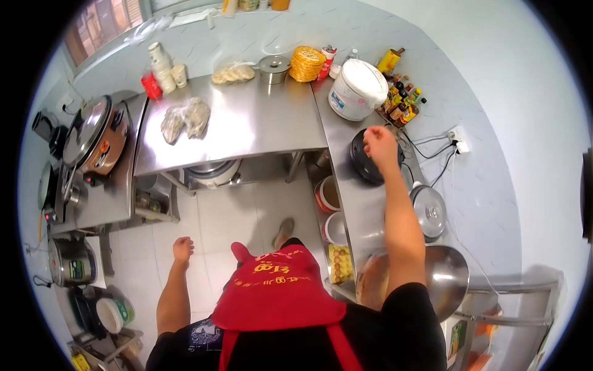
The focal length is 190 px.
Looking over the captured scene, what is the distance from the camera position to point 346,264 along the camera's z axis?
4.365 feet

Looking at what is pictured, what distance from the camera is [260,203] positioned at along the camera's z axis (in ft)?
5.04

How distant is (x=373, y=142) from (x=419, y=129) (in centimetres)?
79.4

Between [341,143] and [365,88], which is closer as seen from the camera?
[365,88]

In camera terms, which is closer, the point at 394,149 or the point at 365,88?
the point at 394,149

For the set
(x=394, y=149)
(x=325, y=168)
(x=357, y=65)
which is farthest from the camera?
(x=325, y=168)

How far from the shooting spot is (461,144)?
661 mm

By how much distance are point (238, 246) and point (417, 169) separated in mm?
1085

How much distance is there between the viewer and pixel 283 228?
4.688 feet

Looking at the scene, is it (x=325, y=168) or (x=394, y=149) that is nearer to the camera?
(x=394, y=149)

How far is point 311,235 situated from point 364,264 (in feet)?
2.65

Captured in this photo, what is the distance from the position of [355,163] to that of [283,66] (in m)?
0.66

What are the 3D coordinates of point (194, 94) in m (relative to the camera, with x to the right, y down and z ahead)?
(-1.265, -1.133, 1.642)

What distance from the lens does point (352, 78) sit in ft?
2.44

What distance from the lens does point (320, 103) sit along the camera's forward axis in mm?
957

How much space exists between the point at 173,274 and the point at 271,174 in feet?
3.79

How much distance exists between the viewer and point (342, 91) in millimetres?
787

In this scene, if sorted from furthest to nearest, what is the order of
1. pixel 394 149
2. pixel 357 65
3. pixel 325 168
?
pixel 325 168 → pixel 357 65 → pixel 394 149

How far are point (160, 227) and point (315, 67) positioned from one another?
65.14 inches

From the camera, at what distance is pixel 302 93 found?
99.8 cm

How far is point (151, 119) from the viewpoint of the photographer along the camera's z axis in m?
0.93

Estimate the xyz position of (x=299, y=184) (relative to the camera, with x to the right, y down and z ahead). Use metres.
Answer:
(-0.066, -0.092, 1.591)

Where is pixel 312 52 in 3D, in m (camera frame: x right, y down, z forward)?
(0.029, -0.784, 0.830)
